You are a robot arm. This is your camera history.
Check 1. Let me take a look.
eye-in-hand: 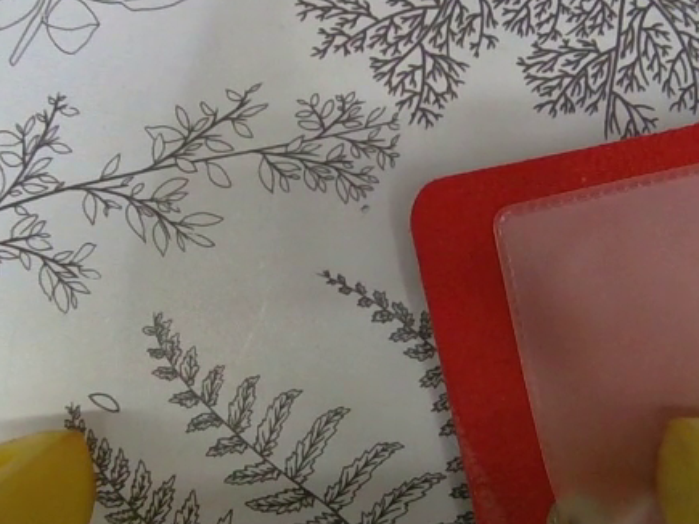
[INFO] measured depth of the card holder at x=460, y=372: 9.7 centimetres.
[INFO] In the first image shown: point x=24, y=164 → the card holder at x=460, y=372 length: 7.8 centimetres.
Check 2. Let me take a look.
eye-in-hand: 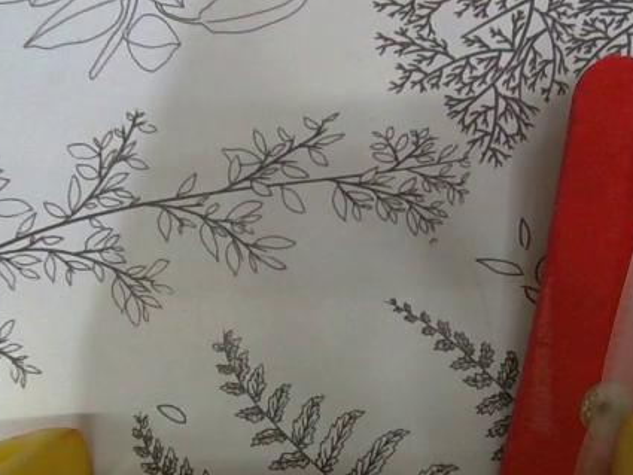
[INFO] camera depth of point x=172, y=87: 9.9 centimetres.
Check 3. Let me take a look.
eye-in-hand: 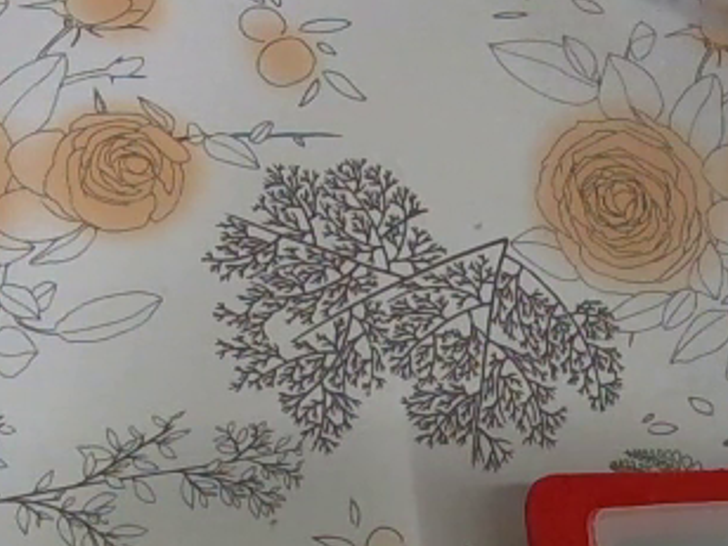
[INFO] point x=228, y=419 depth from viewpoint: 17.1 centimetres.
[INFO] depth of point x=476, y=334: 18.6 centimetres.
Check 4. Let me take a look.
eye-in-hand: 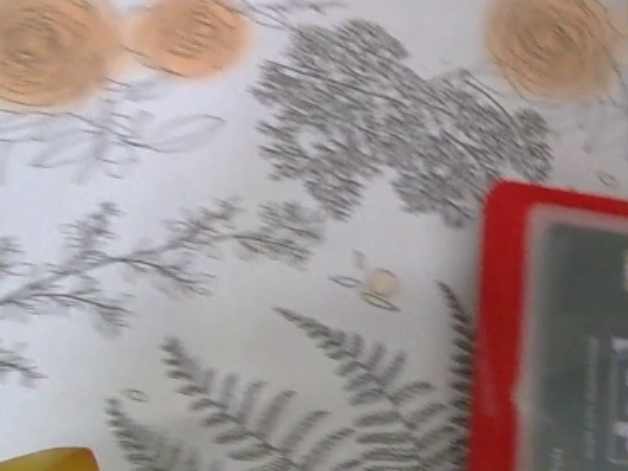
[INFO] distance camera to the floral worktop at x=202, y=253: 17.9 centimetres.
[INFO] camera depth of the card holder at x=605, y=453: 15.0 centimetres.
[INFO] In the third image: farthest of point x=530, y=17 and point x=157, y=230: Point x=530, y=17.
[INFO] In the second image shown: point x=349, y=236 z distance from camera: 9.7 centimetres.
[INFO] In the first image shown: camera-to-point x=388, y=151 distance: 10.0 centimetres.
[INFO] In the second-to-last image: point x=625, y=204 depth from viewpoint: 20.2 centimetres.
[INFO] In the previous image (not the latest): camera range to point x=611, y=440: 18.3 centimetres.
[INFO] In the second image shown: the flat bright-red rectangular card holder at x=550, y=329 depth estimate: 9.2 centimetres.
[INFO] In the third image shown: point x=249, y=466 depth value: 16.9 centimetres.
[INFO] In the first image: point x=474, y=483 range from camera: 9.7 centimetres.
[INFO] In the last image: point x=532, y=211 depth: 16.5 centimetres.
